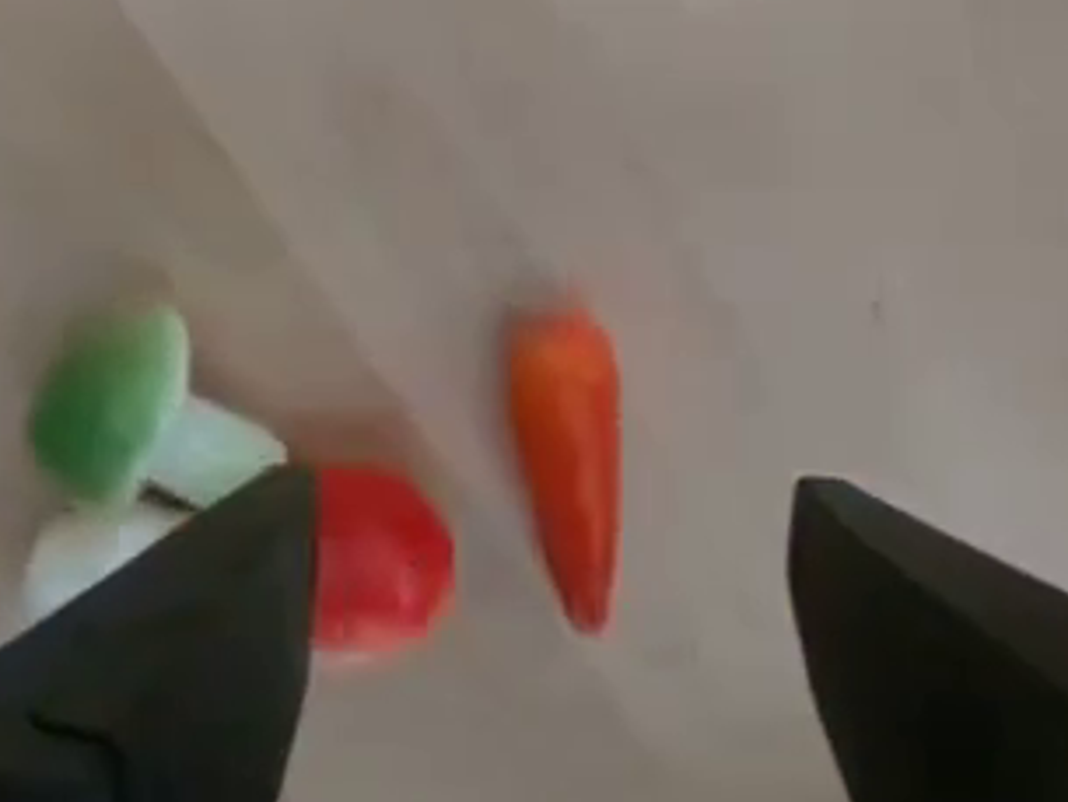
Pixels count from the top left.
The red pepper located at column 379, row 537 is how far from the camera? Answer: 15.8 centimetres
The carrot located at column 562, row 344 width? Answer: 1.4 centimetres
the depth at the carrot located at column 562, row 344? Answer: 15.9 centimetres
